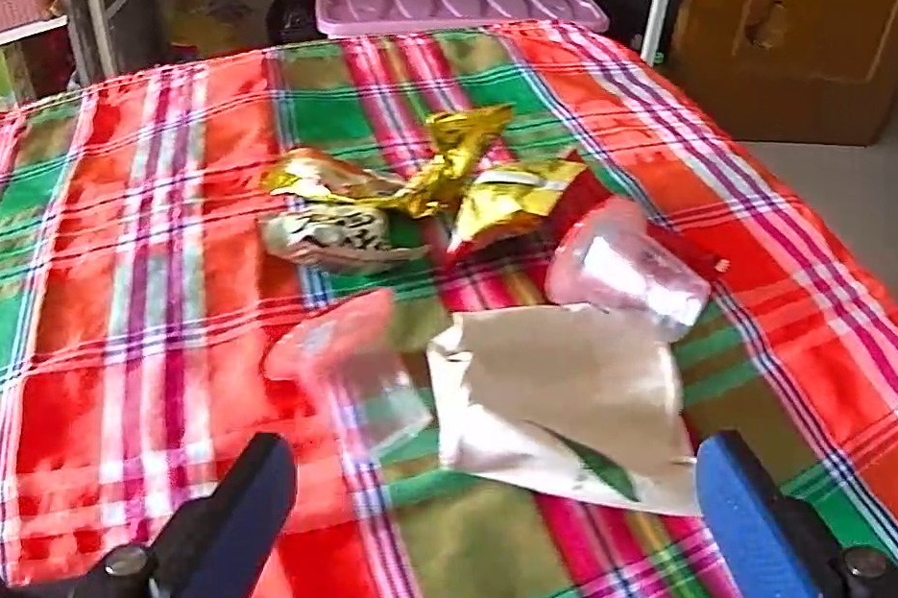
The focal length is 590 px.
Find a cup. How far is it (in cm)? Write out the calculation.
Position in the image: (605, 262)
Opposite edges: (561, 241), (710, 293)
Size in the image = √((710 − 561)² + (293 − 241)²) = 158 px
Actual size ≈ 5.3 cm
Depth = focal length × actual size ÷ size in the image = 590 × 5.3 ÷ 158 = 19.8 cm
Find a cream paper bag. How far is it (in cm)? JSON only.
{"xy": [551, 400], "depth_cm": 16.7}
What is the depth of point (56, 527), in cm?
13.8
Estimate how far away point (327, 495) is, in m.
0.166
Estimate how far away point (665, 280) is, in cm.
18.7
